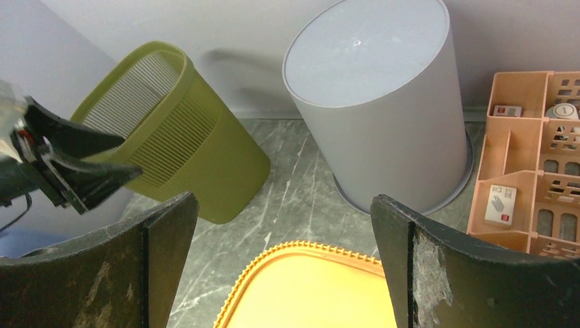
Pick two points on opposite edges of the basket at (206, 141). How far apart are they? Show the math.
Real size ≈ 37.2 cm
Edges: (106, 76), (241, 210)
Apparent size = √((241 - 106)² + (210 - 76)²) = 190 px
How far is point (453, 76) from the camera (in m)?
0.33
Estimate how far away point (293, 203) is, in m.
0.60
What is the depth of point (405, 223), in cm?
10.2
